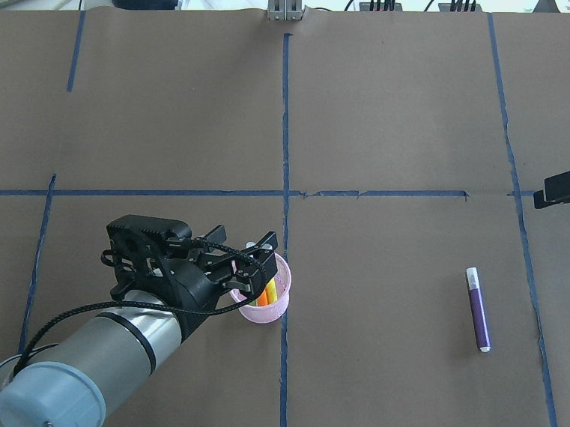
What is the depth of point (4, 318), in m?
0.819
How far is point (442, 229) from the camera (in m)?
0.881
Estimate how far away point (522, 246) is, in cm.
86.4
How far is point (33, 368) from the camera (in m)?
0.423
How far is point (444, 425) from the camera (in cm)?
76.6
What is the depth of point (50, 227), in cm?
86.8
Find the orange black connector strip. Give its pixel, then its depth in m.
(371, 6), 1.130 m
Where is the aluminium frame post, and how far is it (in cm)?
(283, 3), 99.2 cm
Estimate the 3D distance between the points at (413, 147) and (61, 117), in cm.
63.7
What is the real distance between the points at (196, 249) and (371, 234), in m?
0.359
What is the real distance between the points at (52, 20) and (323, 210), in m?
0.668
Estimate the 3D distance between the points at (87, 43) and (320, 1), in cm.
52.1
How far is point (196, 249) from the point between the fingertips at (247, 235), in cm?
7.7
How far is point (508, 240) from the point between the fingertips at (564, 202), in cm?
19.0
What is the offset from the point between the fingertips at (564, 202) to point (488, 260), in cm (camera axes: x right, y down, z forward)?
-3.5, 7.7, 17.4
